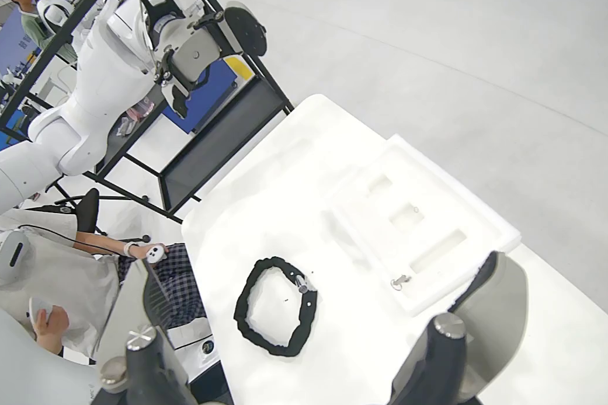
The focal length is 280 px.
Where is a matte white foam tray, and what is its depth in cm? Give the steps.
Pixel: (411, 218)
Endpoints: (366, 256), (462, 185)
Apparent size = sqrt((462 - 366)**2 + (256 - 185)**2) = 119 px
Physical size ~ 20.5 cm
Distance = focal length * physical size / apparent size = 280 * 20.5 / 119 = 48.2 cm
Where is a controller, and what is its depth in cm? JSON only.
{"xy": [157, 252], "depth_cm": 97.0}
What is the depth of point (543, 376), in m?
0.354
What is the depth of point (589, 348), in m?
0.338
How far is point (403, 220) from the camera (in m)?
0.507
